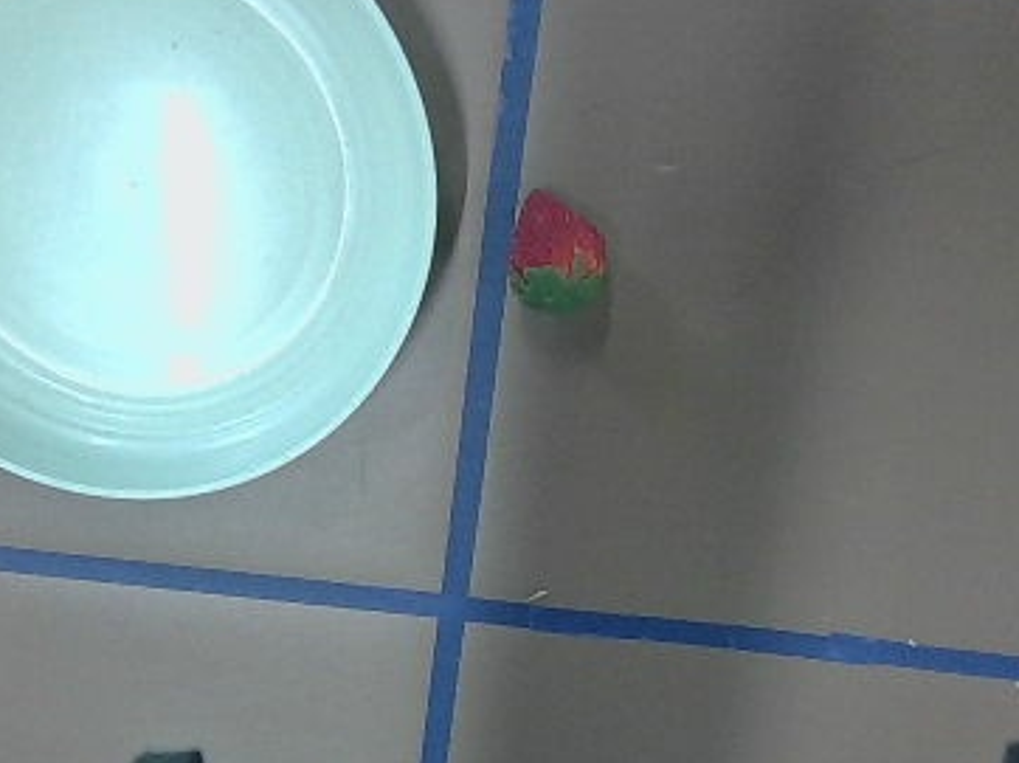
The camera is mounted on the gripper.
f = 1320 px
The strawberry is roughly 1 inch across.
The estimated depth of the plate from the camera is 16 inches.
